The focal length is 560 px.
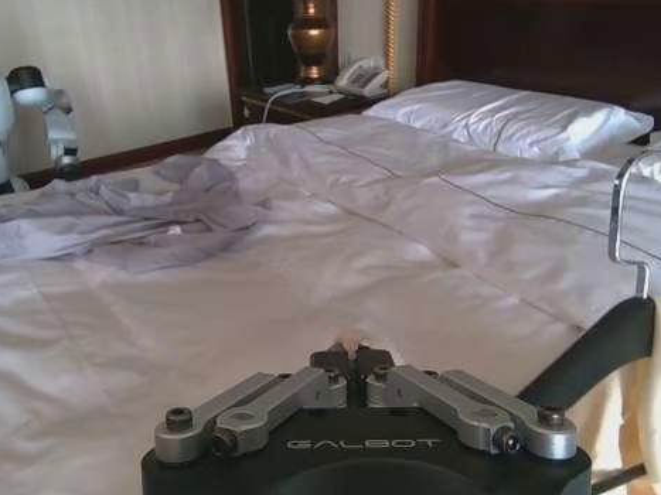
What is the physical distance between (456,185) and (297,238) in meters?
0.354

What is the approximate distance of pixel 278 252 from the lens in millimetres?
1077

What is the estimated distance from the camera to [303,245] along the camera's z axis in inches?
43.05

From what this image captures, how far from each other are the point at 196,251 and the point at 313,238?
0.231m

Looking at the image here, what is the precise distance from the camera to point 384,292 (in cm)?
92.1

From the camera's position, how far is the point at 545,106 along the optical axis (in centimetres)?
172.6

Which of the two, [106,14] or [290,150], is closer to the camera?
[290,150]

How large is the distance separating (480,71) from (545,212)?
3.983 ft

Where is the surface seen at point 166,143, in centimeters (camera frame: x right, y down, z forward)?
(-107.9, -68.5, 362.2)

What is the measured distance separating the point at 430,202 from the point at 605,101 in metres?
1.000

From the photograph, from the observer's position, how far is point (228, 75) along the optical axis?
3706mm

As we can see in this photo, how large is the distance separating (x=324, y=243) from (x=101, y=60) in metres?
2.734

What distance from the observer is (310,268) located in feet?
3.306

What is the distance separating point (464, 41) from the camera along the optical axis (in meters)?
2.093

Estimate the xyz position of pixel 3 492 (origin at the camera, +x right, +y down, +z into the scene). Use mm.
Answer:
(-342, 257, 578)

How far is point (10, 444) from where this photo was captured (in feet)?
2.104

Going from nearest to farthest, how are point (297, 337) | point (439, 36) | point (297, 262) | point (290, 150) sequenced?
point (297, 337), point (297, 262), point (290, 150), point (439, 36)

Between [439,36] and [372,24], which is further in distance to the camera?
[372,24]

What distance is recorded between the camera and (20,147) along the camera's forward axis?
3128 mm

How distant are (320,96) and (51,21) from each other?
1.734m

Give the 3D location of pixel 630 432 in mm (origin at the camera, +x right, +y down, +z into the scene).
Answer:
(209, 129, 395)

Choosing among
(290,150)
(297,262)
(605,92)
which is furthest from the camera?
(605,92)

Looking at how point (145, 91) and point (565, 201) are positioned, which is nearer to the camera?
point (565, 201)
